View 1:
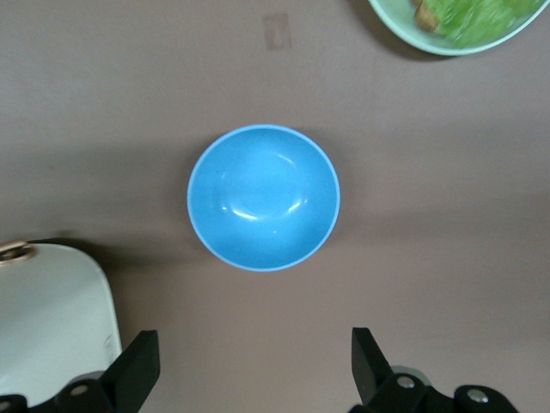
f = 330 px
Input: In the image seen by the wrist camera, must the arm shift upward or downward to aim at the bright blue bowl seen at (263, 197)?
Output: up
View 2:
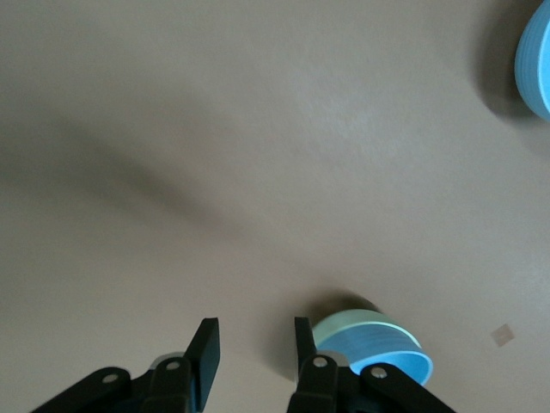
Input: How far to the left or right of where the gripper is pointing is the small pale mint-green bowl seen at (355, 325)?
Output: right by 3.3 inches
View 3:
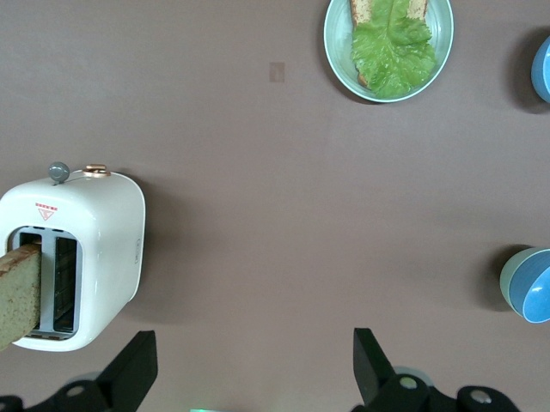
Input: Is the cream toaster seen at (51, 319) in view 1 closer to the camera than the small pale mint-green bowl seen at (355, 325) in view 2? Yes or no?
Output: yes
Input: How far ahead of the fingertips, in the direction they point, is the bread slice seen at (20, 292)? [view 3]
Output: about 8.7 inches
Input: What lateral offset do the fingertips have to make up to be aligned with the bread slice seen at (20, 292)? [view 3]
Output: left by 11.6 inches
